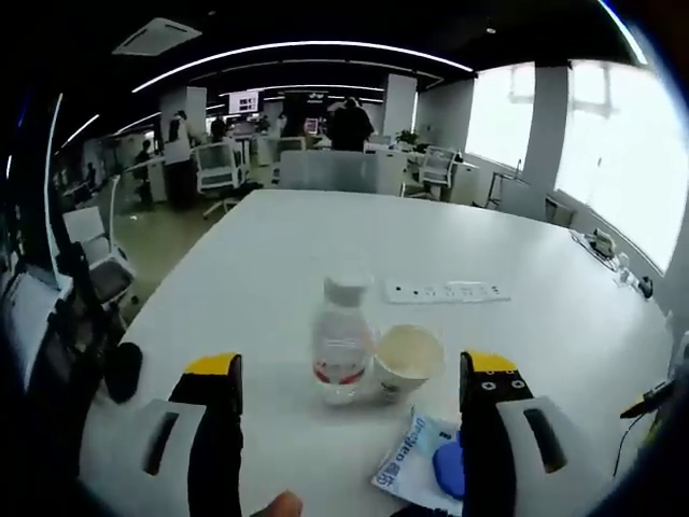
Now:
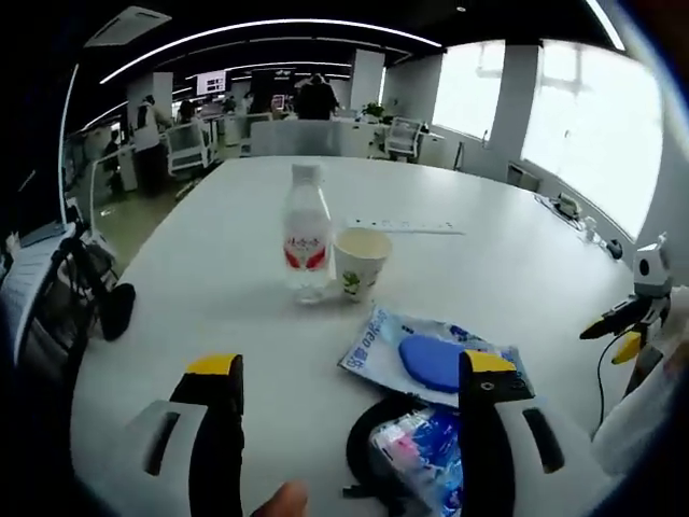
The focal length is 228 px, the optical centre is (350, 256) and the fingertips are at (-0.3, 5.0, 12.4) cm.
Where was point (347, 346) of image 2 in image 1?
[379, 459]
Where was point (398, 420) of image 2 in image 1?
out of view
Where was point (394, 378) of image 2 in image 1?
[424, 493]
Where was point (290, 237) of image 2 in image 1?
[320, 360]
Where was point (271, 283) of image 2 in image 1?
[299, 371]
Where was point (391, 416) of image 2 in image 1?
out of view
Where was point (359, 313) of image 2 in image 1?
[395, 418]
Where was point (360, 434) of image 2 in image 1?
out of view
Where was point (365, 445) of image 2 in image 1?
out of view
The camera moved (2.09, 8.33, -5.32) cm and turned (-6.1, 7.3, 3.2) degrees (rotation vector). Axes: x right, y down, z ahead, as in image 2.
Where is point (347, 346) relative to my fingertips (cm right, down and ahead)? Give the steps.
Same point in image 1: (379, 459)
Lens distortion: too large to triangulate
Estimated depth ≈ 24.7 cm
Right of the camera ≈ -0.4 cm
Down from the camera ≈ 10.3 cm
Offset = (right, down, depth) − fingertips = (-0.4, 10.3, 24.7) − (-0.3, 5.0, 12.4) = (-0.1, 5.3, 12.3) cm
If I closed now, would that point be between the fingertips? no
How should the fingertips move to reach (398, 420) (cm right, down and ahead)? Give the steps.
Same point in image 1: out of view, so can't triangulate
Estimated depth ≈ 15.7 cm
Right of the camera ≈ 4.2 cm
Down from the camera ≈ 14.3 cm
Offset = (right, down, depth) − fingertips = (4.2, 14.3, 15.7) − (-0.3, 5.0, 12.4) = (4.5, 9.3, 3.3) cm
If I closed now, would that point be between the fingertips? no
